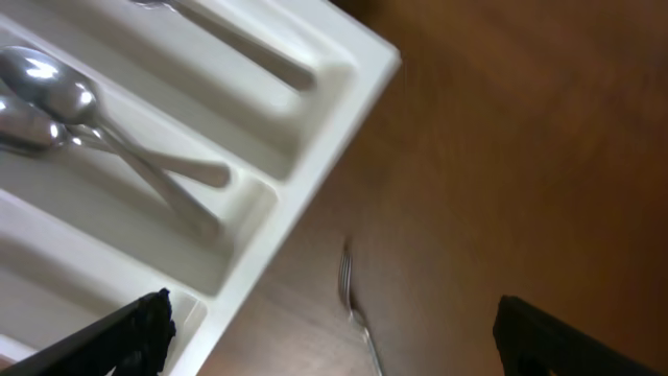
Which way the fork @ <356, 316> moves to reach the spoon @ <47, 84>, left or right in the image: left.
Sliding the fork @ <356, 316> over to the spoon @ <47, 84> would move it in the image in this vertical direction: up.
